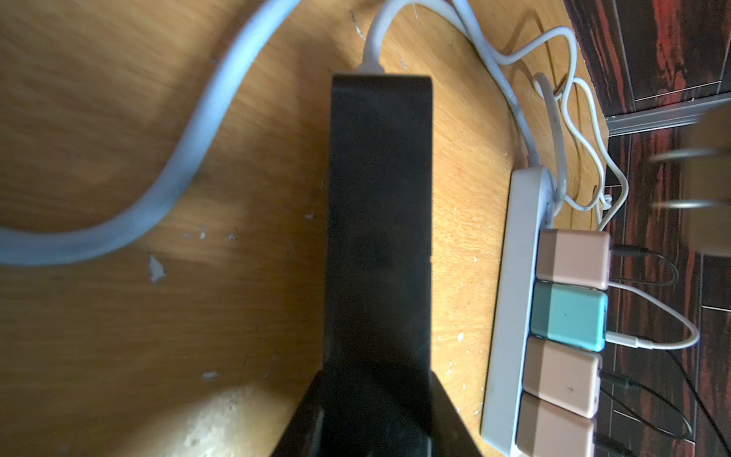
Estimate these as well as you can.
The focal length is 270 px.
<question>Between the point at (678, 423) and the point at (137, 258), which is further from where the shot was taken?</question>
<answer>the point at (678, 423)</answer>
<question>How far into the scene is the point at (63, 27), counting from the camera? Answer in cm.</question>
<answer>6.9cm</answer>
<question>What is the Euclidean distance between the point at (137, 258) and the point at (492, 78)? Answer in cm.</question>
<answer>25.4cm</answer>
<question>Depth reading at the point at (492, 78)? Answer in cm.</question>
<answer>22.1cm</answer>
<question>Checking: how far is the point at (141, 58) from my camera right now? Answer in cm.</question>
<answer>7.9cm</answer>
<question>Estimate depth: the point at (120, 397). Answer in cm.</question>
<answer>7.9cm</answer>
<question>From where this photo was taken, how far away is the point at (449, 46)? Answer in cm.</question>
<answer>17.8cm</answer>
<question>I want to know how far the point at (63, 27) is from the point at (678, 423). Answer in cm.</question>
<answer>85.5cm</answer>
